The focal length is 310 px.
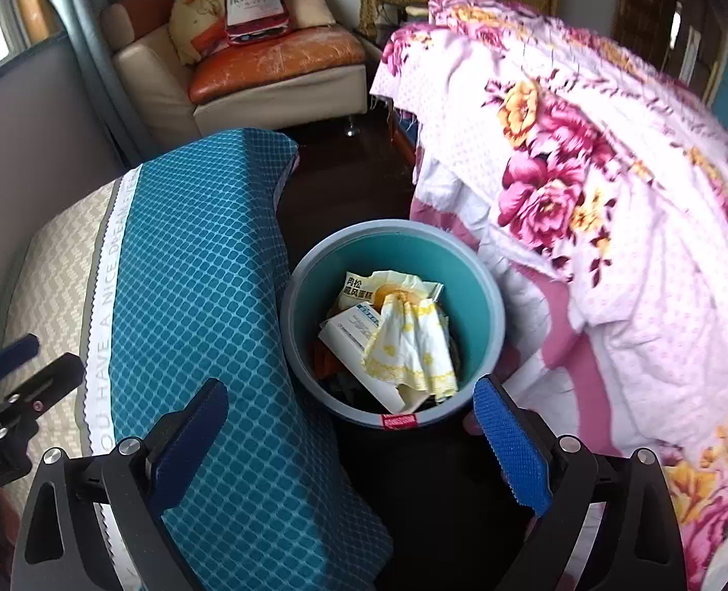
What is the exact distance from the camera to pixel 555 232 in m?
0.28

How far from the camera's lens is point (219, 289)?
0.892 feet

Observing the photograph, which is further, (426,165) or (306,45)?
(306,45)

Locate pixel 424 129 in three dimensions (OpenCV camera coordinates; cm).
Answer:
(10.1, -26.9, 45.3)

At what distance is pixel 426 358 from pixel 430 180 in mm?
305

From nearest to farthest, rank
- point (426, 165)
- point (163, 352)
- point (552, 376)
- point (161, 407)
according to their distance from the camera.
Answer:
point (161, 407) < point (163, 352) < point (552, 376) < point (426, 165)

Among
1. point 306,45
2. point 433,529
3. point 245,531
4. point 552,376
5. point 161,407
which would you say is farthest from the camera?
point 306,45

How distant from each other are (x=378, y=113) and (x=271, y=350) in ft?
4.50

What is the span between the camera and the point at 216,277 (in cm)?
27.9

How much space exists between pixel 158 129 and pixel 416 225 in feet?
3.42

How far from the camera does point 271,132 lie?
47.2 centimetres

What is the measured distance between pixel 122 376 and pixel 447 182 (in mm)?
507

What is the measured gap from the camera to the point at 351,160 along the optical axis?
1143mm

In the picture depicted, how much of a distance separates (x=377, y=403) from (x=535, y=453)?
0.33 metres

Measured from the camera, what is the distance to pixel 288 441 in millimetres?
207

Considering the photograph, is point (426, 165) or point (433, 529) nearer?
point (433, 529)

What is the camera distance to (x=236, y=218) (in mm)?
311

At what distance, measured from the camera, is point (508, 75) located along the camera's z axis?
33.4 centimetres

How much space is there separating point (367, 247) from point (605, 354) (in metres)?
0.30

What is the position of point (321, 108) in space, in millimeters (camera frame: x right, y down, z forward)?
(-147, -682, 989)

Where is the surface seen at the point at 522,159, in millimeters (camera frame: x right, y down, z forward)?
(176, -149, 290)

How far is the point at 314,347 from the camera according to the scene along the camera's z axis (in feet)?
1.23

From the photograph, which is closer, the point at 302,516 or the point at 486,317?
the point at 302,516
